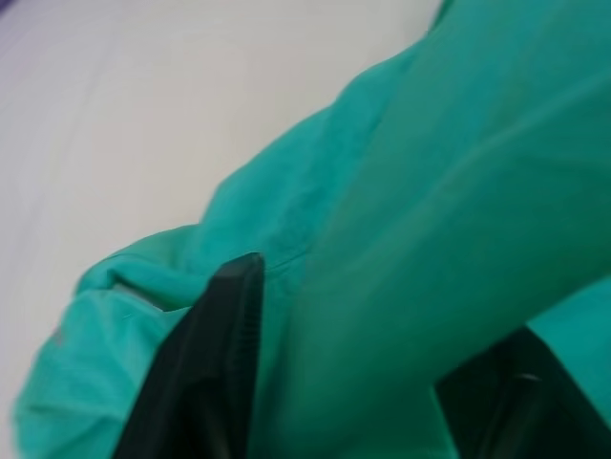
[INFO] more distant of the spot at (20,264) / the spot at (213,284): the spot at (20,264)
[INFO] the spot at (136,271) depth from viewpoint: 14.4 centimetres
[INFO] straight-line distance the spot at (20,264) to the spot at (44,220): 3.1 centimetres
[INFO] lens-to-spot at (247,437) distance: 7.0 centimetres
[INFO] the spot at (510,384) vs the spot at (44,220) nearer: the spot at (510,384)
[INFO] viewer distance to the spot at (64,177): 25.2 centimetres
